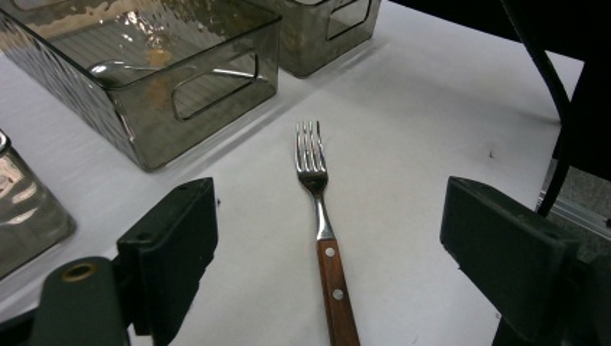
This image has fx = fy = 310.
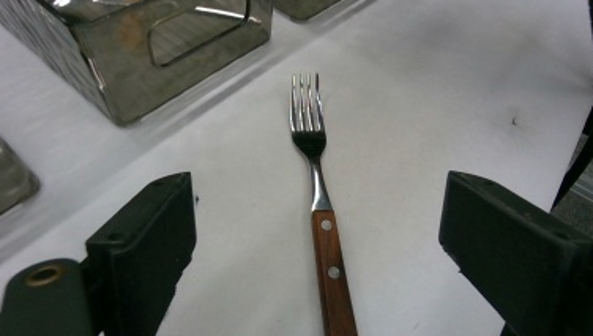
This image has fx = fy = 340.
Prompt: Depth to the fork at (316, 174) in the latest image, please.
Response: about 216 millimeters

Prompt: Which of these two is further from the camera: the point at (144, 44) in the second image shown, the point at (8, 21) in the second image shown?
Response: the point at (8, 21) in the second image shown

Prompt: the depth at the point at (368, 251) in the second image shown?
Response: about 194 millimeters

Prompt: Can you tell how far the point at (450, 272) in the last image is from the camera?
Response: about 191 millimeters

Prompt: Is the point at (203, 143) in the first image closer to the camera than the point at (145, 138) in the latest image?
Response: no

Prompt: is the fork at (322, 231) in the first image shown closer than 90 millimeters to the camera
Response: no

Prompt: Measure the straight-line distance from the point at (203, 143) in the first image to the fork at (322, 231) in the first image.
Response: about 127 millimeters

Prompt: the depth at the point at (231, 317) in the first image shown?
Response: about 175 millimeters

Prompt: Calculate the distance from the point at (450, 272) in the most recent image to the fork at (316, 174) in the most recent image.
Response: about 94 millimeters

